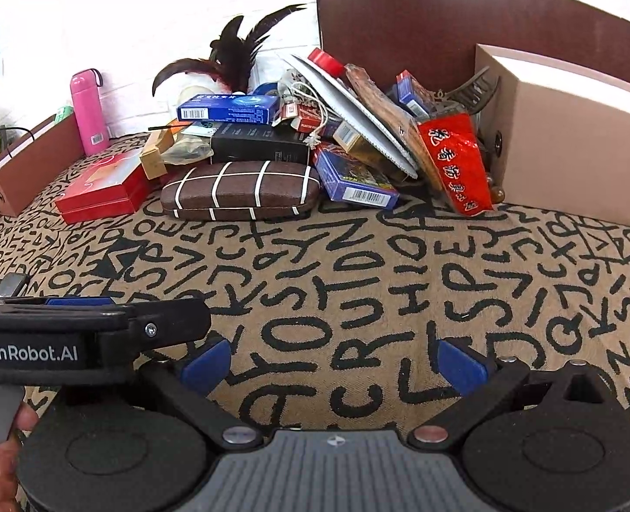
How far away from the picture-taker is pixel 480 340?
0.16m

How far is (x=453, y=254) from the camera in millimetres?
219

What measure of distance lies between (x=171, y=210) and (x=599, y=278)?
0.38 m

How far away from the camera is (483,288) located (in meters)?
0.20

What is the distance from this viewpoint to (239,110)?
318 mm

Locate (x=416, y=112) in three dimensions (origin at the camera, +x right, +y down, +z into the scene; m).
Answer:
(0.115, -0.166, 0.336)

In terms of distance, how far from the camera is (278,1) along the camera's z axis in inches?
15.99

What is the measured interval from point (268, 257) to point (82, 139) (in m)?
0.64

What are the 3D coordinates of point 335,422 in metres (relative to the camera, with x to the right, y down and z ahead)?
(0.009, 0.081, 0.145)

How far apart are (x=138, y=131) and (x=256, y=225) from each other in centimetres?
54.1

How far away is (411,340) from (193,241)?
20.1 cm

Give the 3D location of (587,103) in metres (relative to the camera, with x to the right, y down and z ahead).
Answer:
(0.215, -0.125, 0.170)

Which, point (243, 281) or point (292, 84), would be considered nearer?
point (243, 281)

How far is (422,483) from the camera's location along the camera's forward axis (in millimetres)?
41

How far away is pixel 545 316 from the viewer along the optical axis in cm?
16.7

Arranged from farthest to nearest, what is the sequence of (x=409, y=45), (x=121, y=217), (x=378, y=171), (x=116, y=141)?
(x=116, y=141) → (x=409, y=45) → (x=121, y=217) → (x=378, y=171)

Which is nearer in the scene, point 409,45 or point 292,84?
point 292,84

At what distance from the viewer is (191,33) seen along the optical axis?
18.10 inches

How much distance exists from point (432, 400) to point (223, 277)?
167 millimetres

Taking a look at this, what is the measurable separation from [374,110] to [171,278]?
213 millimetres

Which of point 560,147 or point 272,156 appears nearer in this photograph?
point 560,147

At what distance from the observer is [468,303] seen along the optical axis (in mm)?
186

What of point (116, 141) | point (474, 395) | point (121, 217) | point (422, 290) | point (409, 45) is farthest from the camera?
point (116, 141)
